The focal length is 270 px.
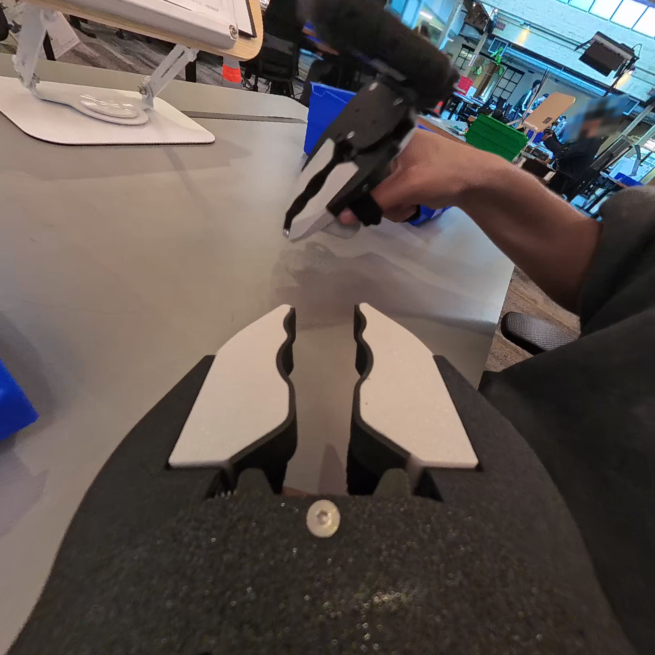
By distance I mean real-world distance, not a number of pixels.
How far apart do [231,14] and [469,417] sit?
0.50 metres

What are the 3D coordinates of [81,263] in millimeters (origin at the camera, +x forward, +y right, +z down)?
(207, -185, -48)

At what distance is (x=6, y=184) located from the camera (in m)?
0.23

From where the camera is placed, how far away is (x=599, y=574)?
0.14 m

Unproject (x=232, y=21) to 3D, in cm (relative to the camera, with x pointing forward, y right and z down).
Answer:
(33.4, -11.6, -37.2)

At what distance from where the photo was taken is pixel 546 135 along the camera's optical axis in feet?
10.18

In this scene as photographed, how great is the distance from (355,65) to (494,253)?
11.661 ft

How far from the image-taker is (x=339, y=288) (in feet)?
0.96

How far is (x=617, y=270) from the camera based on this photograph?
0.26 m

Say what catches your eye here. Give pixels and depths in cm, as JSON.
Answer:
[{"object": "grey table", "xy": [142, 248], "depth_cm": 23.7}]

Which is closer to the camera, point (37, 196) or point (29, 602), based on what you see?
point (29, 602)

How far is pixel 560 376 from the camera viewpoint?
23.8 cm

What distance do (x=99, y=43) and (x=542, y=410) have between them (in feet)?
15.08

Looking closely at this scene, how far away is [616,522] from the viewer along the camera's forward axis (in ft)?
0.49

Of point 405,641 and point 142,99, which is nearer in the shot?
point 405,641

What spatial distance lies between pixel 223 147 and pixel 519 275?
2.80m

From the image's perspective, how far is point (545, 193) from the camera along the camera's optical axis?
274mm

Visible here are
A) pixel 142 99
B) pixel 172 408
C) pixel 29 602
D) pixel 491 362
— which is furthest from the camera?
pixel 491 362
